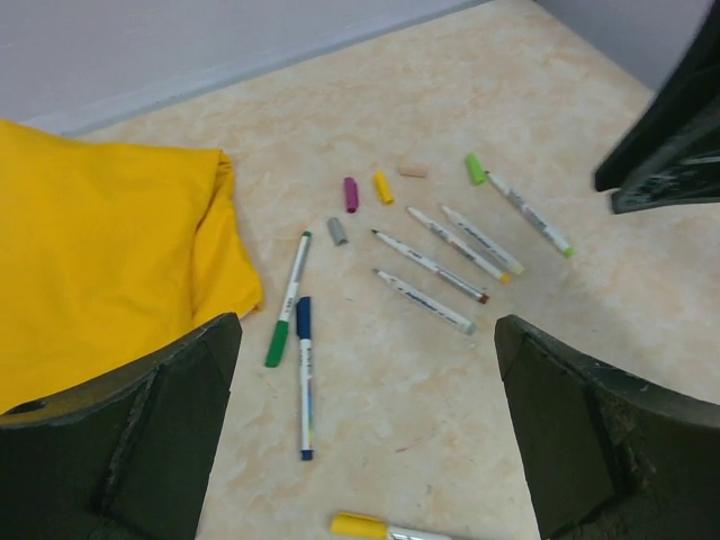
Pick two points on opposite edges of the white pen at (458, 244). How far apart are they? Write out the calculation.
Physical size ≈ 12.9 cm
Endpoints: (408, 207), (508, 282)
Apparent size = √((508 − 408)² + (282 − 207)²) = 125 px
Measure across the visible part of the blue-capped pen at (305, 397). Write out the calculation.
Physical size ≈ 14.0 cm
Endpoints: (303, 297), (307, 460)
Apparent size = √((307 − 303)² + (460 − 297)²) = 163 px
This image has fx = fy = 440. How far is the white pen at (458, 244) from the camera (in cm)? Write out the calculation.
Depth = focal length × physical size / apparent size = 440 × 12.9 / 125 = 45.4 cm
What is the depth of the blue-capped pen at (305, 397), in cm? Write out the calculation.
Depth = focal length × physical size / apparent size = 440 × 14.0 / 163 = 37.8 cm
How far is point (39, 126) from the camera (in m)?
0.494
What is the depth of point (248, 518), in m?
0.326
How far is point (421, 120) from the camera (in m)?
0.547
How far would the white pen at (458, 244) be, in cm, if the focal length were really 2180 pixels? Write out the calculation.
Depth = focal length × physical size / apparent size = 2180 × 12.9 / 125 = 225.0 cm
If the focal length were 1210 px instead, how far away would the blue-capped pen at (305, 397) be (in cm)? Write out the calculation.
Depth = focal length × physical size / apparent size = 1210 × 14.0 / 163 = 103.9 cm
